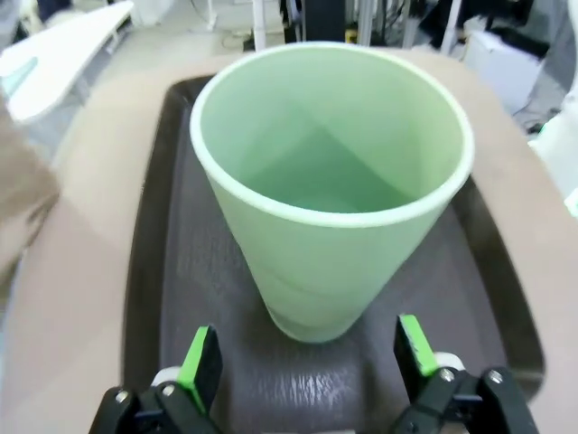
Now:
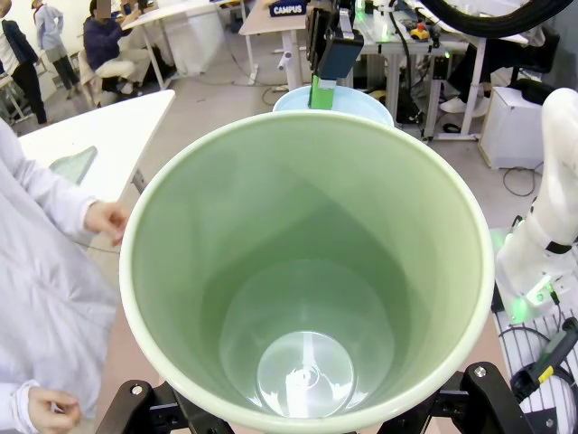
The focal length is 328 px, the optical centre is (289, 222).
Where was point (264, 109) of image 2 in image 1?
[224, 53]
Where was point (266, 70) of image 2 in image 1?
[226, 18]
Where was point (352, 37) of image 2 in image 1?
out of view
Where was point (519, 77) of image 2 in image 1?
[495, 25]
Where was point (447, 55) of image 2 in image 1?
out of view
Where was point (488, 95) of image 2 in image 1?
[463, 42]
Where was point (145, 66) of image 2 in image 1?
hidden
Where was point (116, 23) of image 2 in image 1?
out of view
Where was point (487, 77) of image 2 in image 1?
[461, 25]
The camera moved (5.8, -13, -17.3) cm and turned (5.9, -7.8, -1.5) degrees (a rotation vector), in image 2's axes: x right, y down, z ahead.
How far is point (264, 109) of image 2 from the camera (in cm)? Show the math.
In image 1: (224, 53)
Lens distortion: too large to triangulate
Estimated depth ≈ 257.1 cm
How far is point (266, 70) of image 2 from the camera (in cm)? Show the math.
In image 1: (226, 18)
Lens distortion: too large to triangulate
Estimated depth ≈ 309.4 cm
